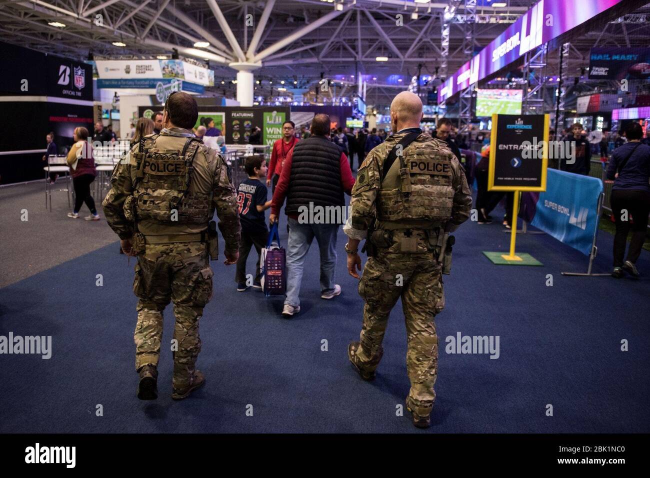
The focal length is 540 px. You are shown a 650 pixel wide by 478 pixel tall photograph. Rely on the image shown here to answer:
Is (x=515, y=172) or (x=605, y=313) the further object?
(x=515, y=172)

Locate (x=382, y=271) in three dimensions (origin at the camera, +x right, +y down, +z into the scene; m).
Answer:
(0.35, 0.20, 3.30)

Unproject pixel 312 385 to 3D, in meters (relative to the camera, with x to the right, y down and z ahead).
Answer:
(-0.09, 1.02, 3.79)

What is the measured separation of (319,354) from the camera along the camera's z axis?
434 cm

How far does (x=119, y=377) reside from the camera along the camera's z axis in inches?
152

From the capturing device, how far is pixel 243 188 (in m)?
5.66

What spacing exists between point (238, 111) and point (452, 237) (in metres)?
14.8

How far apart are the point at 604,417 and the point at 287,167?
314cm

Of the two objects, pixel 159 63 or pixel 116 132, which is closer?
pixel 159 63

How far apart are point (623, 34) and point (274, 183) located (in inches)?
449

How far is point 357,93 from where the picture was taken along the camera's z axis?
128 ft

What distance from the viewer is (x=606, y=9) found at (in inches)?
235

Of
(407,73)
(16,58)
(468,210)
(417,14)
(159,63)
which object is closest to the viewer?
(468,210)

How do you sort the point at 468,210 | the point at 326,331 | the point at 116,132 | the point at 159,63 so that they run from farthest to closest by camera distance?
the point at 116,132 > the point at 159,63 > the point at 326,331 > the point at 468,210

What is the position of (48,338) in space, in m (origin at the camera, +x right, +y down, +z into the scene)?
(-2.30, 0.83, 4.50)

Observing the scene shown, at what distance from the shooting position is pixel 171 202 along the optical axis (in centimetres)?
320

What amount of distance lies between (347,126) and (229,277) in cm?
2689

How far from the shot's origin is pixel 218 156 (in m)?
3.39

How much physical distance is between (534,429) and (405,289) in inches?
44.3

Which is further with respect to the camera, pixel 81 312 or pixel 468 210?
pixel 81 312

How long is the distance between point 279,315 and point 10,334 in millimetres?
2325

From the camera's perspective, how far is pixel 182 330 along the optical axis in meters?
3.36

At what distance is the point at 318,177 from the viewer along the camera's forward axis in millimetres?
4891
